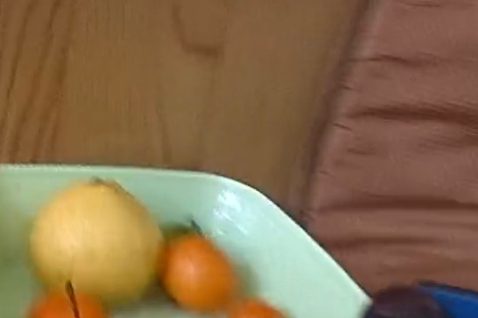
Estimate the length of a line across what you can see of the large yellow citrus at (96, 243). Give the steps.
True size ≈ 6.4 cm
Endpoints: (31, 222), (160, 264)
Apparent size = √((160 − 31)² + (264 − 222)²) = 136 px
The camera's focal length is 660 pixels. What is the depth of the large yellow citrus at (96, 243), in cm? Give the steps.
Distance = focal length × true size ÷ apparent size = 660 × 6.4 ÷ 136 = 31.1 cm
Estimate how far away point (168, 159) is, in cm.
39.2
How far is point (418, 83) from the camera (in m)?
0.386
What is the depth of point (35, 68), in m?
0.338
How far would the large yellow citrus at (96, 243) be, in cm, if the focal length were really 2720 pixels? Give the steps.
Distance = focal length × true size ÷ apparent size = 2720 × 6.4 ÷ 136 = 128.0 cm
